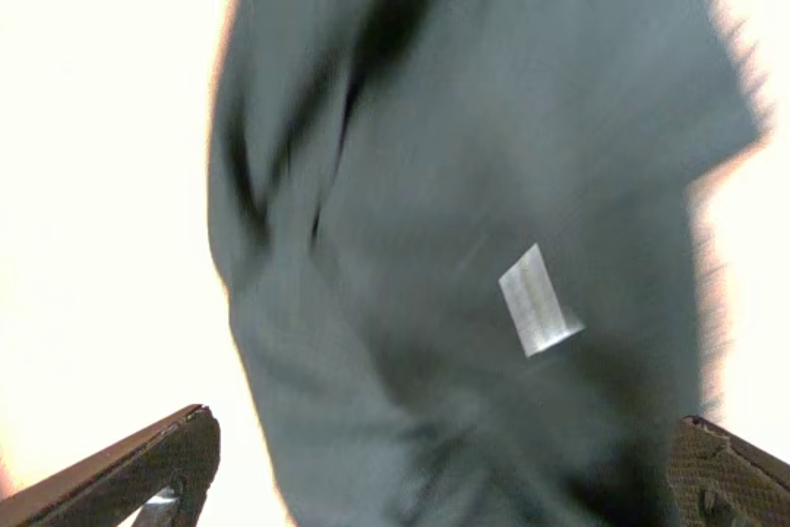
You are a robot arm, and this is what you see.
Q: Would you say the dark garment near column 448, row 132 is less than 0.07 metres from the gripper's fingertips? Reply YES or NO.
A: NO.
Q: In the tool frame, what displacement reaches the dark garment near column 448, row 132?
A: Right 0.001 metres / up 0.032 metres / forward 0.146 metres.
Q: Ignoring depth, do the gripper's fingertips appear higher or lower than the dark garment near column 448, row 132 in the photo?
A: Lower.
